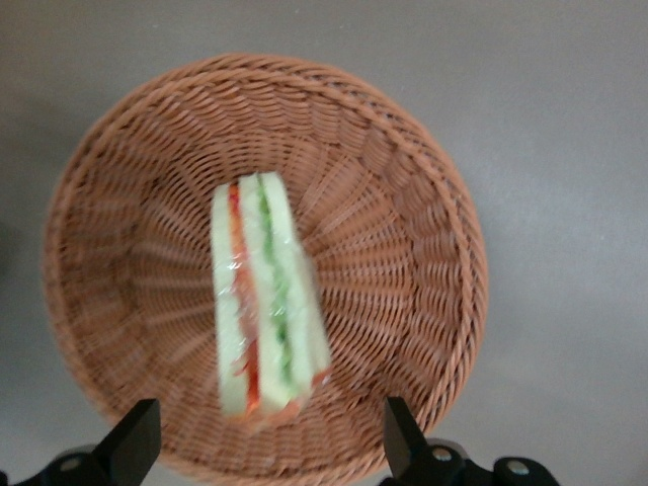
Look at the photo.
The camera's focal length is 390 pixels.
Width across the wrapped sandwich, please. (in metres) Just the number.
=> 0.05
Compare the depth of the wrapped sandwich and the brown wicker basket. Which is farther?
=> brown wicker basket
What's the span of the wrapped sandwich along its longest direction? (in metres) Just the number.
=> 0.15
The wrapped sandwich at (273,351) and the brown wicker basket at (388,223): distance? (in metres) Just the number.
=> 0.13
